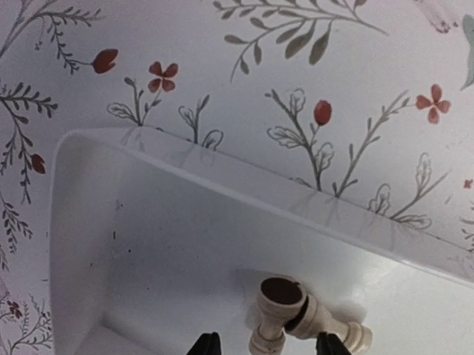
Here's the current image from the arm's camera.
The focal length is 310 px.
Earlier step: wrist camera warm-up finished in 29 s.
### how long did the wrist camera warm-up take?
29 s

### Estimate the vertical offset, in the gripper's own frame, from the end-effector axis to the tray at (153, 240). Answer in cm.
up: 2.3 centimetres

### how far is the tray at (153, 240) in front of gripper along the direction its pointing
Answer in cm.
about 2.8 centimetres

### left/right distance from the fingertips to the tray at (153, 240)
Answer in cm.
left: 4.4 centimetres

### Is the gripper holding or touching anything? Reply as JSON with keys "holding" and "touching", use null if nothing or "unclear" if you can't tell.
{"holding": null, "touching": "unclear"}

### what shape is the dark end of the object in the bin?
It's round, roughly an oval from this angle.

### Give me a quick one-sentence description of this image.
A white tray or bin on a floral-patterned surface holds a couple of pale objects with flared ends, with dark gripper tips at the bottom edge.

